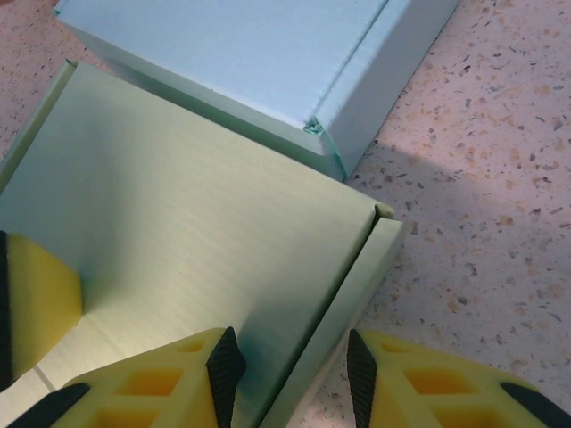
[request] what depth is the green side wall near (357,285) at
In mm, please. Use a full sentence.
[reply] Along the camera's viewing axis, the green side wall near (357,285) is 87 millimeters out.
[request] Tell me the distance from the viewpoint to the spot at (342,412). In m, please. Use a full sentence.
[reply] The distance from the camera to the spot at (342,412) is 0.116 meters.
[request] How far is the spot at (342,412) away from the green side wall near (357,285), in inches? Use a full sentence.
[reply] The straight-line distance between the spot at (342,412) and the green side wall near (357,285) is 2.2 inches.
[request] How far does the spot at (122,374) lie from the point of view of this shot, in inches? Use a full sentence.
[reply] The z-distance from the camera to the spot at (122,374) is 2.6 inches.
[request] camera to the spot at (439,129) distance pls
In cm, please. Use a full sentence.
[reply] From the lens, the spot at (439,129) is about 12.7 centimeters away.
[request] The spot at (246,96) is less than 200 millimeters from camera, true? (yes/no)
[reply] yes
